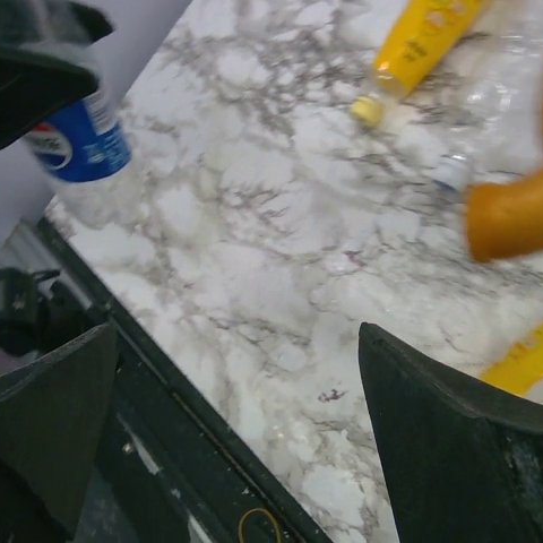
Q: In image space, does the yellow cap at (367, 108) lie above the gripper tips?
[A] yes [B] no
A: [A] yes
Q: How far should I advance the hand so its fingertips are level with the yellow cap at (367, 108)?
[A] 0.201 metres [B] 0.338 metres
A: [B] 0.338 metres
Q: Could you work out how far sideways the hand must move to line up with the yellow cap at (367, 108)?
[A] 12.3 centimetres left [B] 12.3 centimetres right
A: [B] 12.3 centimetres right
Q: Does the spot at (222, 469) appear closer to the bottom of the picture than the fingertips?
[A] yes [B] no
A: [A] yes
